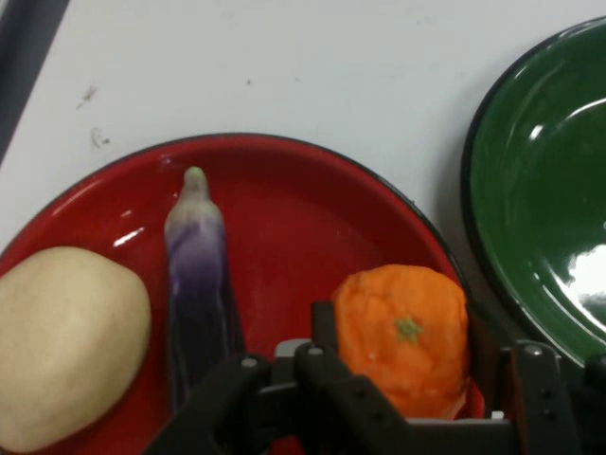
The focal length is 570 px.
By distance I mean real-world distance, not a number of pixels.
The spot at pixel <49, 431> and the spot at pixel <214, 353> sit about 6.9 cm from each other.
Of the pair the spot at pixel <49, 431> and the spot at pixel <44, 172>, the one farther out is the spot at pixel <44, 172>.
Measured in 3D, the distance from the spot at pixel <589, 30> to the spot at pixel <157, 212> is 24.7 cm.
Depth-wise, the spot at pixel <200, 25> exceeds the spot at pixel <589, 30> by 7.0 cm.
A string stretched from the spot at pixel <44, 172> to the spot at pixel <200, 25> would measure 13.5 cm.
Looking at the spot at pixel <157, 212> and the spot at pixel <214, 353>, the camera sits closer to the spot at pixel <214, 353>.
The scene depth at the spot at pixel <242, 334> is 27.5 cm.
